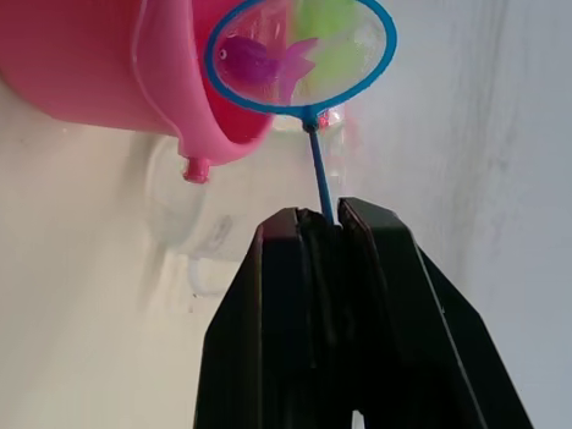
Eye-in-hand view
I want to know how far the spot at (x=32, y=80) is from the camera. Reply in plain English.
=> Depth: 0.162 m.
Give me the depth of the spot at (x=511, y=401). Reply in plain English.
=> Its depth is about 0.059 m.
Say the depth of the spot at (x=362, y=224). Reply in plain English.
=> It's roughly 0.074 m from the lens.
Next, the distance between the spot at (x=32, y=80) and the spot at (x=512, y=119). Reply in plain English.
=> Around 0.649 m.
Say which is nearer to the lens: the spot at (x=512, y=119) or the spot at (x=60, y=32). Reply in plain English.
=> That would be the spot at (x=60, y=32).
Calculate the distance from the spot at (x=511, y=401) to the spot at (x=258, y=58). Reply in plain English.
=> Just about 0.132 m.
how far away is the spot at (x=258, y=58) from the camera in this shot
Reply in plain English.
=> About 0.160 m from the camera.
